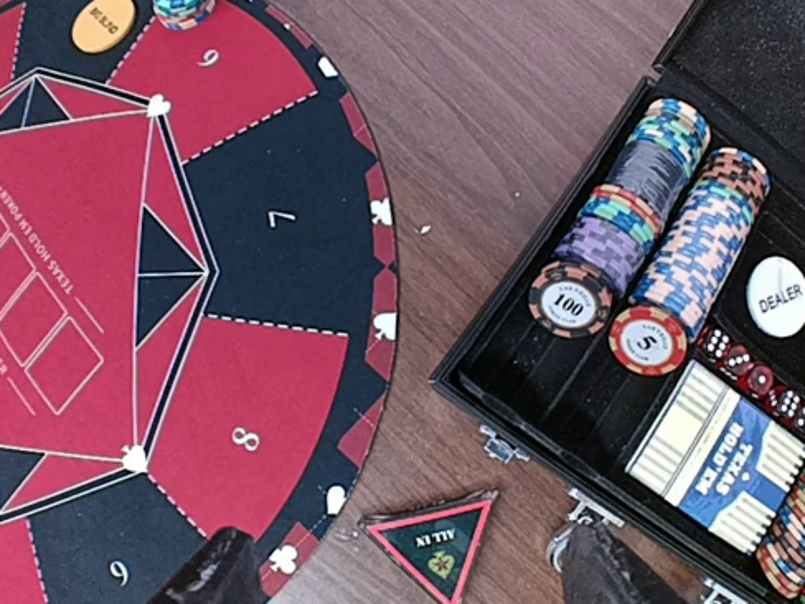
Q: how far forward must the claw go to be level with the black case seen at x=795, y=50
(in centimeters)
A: 18.5 cm
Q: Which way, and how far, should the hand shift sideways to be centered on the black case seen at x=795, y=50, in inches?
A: right: 7.9 in
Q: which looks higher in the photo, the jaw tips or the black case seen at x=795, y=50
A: the black case seen at x=795, y=50
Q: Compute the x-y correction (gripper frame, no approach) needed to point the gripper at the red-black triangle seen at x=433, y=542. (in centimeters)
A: right: 1.3 cm and down: 13.5 cm
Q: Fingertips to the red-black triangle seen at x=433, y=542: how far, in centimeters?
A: 17.3 cm
